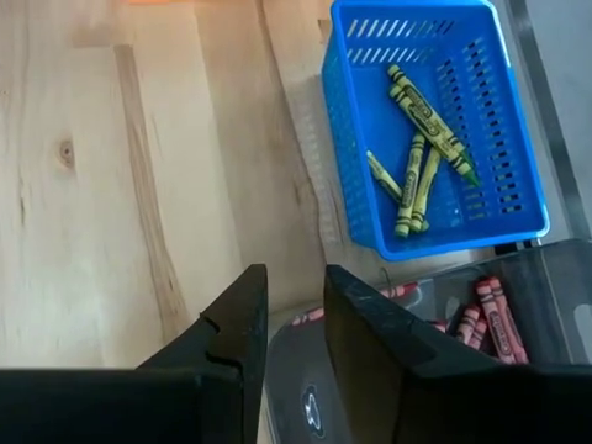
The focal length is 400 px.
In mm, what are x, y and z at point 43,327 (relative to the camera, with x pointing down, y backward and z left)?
(58, -211, 139)

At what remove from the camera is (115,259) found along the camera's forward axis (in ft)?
0.745

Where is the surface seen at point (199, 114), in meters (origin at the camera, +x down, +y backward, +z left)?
(-0.070, -0.255, 0.063)

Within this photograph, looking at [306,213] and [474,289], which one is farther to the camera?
[474,289]

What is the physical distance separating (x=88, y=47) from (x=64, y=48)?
1.4cm

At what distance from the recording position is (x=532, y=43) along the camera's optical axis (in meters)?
1.511

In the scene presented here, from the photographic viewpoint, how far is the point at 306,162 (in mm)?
271

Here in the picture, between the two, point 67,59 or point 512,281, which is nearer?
point 67,59

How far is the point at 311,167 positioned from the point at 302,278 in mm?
74

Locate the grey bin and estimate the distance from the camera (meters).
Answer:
[564,310], 0.250 meters

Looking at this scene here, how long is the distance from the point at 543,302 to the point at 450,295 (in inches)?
2.09

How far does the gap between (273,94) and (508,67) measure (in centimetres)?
14.8

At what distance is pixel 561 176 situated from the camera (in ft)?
4.737

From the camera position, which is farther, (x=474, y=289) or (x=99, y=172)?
(x=474, y=289)

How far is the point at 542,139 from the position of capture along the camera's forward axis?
1446 millimetres

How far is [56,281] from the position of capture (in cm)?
21.6

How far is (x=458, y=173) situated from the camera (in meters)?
0.284

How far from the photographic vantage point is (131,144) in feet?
0.787

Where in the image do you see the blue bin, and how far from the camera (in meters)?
(434, 123), 0.283 meters
